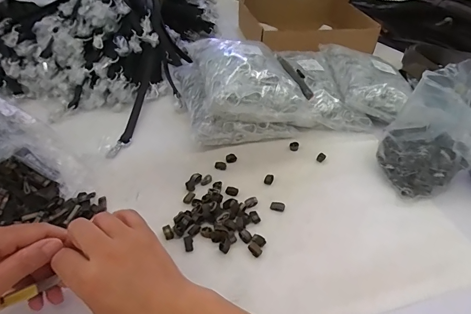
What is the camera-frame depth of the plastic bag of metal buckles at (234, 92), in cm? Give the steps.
Opposite edges: (180, 98), (308, 99)
Physical size across the view ~ 23.7 cm
Size in the image = sqrt((308 - 180)**2 + (99 - 98)**2) = 128 px
Focal length ~ 340 px
Depth = focal length * physical size / size in the image = 340 * 23.7 / 128 = 63.0 cm
